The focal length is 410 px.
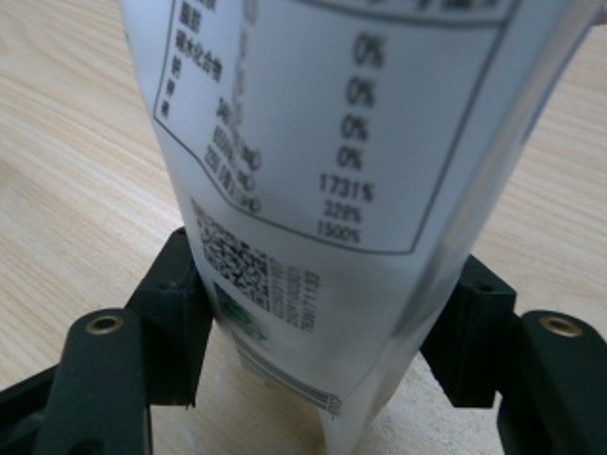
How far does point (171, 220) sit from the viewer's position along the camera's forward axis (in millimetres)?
154

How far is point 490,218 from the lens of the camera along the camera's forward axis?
172 millimetres

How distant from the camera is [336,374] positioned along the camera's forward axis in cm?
7.5

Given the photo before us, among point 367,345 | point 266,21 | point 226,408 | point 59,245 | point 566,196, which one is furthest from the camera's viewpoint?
point 566,196

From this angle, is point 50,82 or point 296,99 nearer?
point 296,99

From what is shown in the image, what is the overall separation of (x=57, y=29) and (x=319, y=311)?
0.258m

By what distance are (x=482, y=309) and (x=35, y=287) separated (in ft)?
0.441

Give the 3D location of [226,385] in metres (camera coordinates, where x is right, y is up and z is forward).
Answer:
(-0.023, -0.047, 0.120)

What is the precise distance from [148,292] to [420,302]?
4.5 centimetres

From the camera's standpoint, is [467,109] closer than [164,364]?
Yes

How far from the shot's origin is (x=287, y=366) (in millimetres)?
78

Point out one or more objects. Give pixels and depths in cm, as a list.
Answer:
- printed pouch (342, 143): 4.5 cm

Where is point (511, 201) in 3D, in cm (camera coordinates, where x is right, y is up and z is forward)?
(8.6, 1.1, 18.0)

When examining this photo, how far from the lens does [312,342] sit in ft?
0.229

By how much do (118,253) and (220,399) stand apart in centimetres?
6.4

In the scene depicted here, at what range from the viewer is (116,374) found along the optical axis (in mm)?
55

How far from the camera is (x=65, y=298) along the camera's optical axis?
13.1cm

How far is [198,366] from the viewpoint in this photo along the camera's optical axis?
81mm
